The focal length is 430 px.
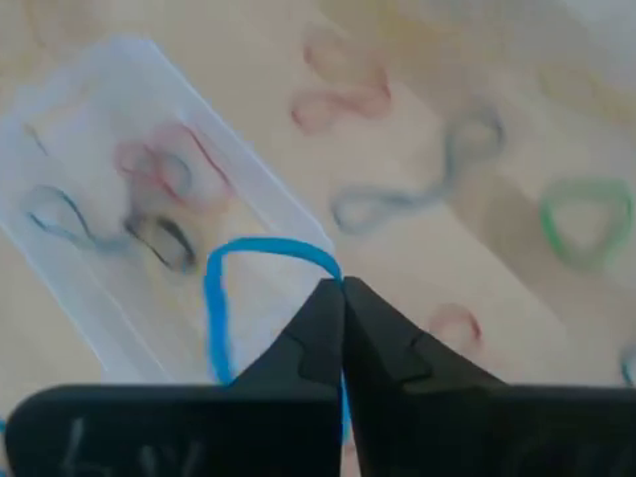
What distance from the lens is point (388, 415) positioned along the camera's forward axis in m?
0.065

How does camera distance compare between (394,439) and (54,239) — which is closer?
(394,439)

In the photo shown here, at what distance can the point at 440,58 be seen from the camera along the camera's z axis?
1.122ft

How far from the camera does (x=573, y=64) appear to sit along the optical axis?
34.4cm

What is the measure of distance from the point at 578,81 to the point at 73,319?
1.344 feet

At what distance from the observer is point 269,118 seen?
325 mm

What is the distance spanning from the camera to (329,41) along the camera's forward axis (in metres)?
0.343

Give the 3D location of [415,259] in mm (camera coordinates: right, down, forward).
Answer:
(67, 14, 303)

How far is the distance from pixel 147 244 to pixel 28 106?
15.3 centimetres

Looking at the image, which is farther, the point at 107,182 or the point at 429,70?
the point at 429,70

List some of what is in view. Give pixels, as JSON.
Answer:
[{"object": "thin blue rubber band", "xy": [221, 298]}]

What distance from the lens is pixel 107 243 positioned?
295 mm

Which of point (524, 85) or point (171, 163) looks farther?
point (524, 85)

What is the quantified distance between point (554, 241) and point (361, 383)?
0.278 metres

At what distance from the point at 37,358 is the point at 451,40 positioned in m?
0.384

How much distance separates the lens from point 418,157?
321 mm

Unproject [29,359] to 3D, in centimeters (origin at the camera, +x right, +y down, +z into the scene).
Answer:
(-19.4, 8.2, 27.8)

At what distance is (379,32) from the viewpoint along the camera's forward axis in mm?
346
